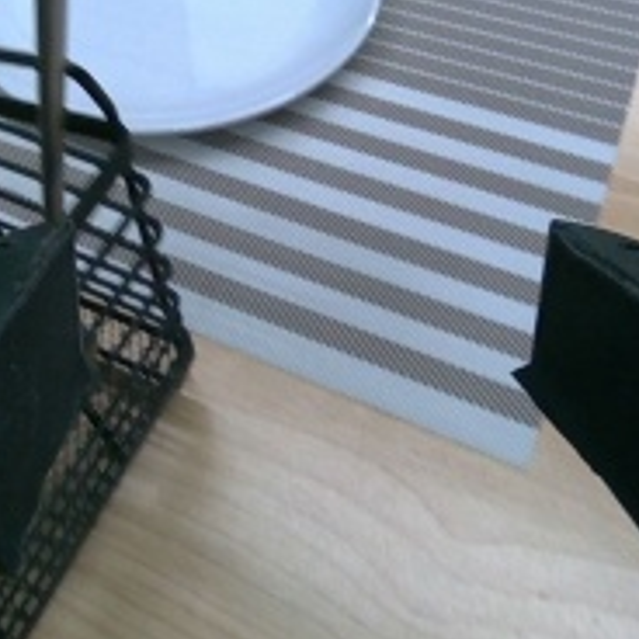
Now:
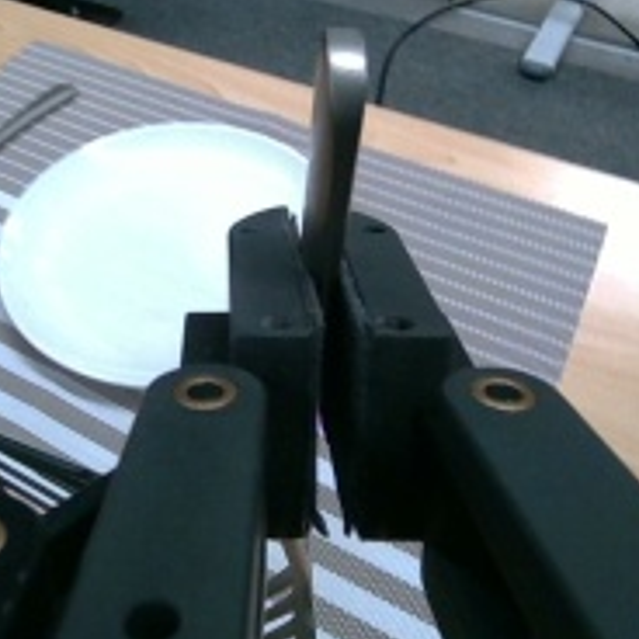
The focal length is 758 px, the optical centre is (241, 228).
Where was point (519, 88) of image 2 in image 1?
out of view
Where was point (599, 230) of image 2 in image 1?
out of view
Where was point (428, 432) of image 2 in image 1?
on the gripper
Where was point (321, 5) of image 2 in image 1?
out of view
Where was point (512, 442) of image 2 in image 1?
on the gripper
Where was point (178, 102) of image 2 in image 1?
out of view
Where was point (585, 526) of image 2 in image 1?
on the gripper
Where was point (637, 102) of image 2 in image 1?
out of view
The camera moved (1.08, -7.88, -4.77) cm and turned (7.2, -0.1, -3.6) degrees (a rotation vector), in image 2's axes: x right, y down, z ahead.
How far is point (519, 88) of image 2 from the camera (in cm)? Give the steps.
Match in image 1: out of view, so can't triangulate
Estimated depth ≈ 156.2 cm
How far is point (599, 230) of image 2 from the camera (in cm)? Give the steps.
Match in image 1: out of view, so can't triangulate
Estimated depth ≈ 44.7 cm
